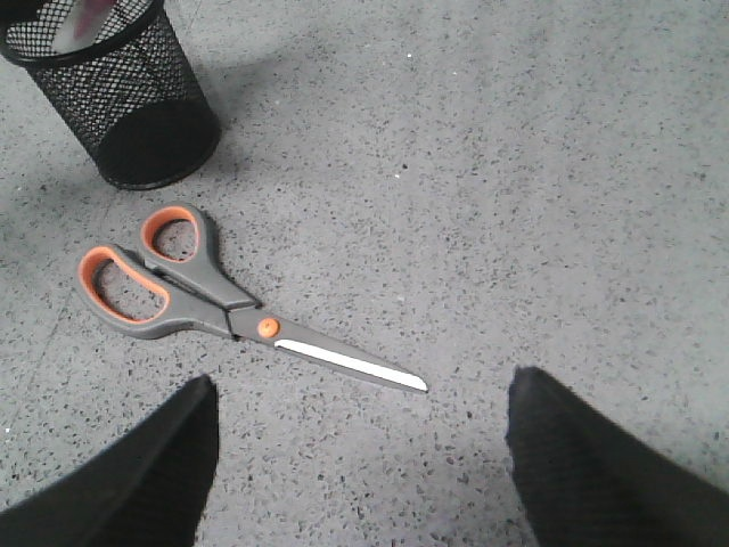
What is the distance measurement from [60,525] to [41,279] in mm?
295

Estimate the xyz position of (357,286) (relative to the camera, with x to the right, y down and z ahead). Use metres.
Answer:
(-0.006, 0.013, 0.284)

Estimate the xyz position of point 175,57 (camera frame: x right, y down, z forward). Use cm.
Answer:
(-11.0, -11.6, 32.0)

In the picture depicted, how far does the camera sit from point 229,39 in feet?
1.43

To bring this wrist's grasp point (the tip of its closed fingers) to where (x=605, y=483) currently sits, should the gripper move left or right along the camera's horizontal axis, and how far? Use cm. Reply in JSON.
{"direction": "right", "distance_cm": 3.1}

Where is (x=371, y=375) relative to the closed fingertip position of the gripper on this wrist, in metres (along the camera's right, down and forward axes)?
(0.001, 0.019, 0.134)

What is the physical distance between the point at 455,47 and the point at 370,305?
0.21 meters

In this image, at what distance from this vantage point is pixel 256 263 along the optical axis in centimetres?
30.2

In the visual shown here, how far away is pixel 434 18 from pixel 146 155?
22.6 centimetres

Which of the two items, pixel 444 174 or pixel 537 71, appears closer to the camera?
pixel 444 174

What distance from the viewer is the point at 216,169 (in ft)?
1.15

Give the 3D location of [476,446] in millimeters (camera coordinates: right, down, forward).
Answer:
(44, 76, 230)

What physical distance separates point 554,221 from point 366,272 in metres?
0.10

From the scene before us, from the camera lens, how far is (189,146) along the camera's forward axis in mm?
347

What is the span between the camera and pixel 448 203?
306mm

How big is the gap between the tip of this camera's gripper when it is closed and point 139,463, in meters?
0.05

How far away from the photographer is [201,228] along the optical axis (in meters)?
0.31

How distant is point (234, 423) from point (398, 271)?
4.20 inches

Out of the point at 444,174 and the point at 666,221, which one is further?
the point at 444,174

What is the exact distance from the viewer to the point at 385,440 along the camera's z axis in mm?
237

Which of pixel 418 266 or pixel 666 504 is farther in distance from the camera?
pixel 418 266

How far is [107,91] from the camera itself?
0.30 meters

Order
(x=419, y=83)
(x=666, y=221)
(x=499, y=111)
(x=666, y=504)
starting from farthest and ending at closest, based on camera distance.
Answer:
(x=419, y=83) > (x=499, y=111) > (x=666, y=221) > (x=666, y=504)

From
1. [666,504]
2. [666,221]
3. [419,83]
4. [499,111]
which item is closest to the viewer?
[666,504]

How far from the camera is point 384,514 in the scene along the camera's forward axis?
0.724ft

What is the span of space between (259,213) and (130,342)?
0.10 meters

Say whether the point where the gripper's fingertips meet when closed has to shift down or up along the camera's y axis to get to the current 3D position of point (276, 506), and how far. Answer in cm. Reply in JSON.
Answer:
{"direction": "down", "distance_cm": 6.8}
